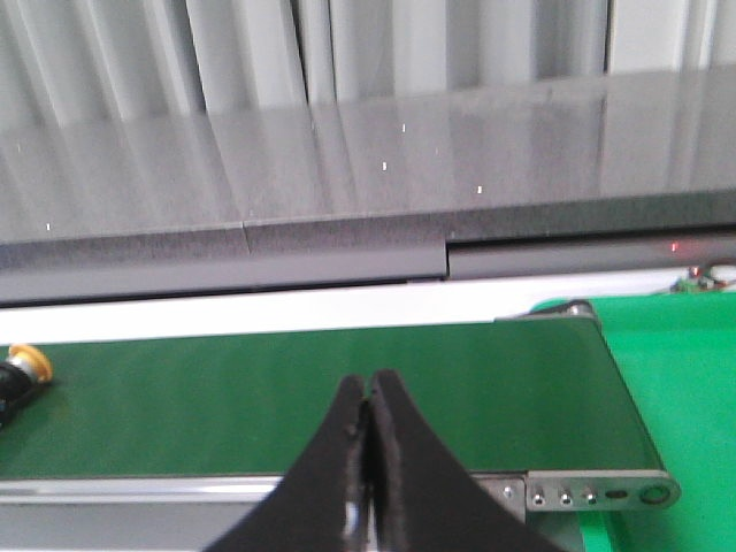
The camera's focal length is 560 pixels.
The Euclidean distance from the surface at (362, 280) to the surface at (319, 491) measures 58.4 centimetres.
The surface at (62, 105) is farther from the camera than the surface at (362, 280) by 56.4 centimetres.
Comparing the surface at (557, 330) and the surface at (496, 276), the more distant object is the surface at (496, 276).
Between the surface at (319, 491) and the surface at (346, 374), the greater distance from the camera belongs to the surface at (346, 374).
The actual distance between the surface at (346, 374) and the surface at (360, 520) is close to 34.9 centimetres.
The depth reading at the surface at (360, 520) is 6.9 centimetres.
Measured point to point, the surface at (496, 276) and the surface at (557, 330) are 21.6 centimetres apart.
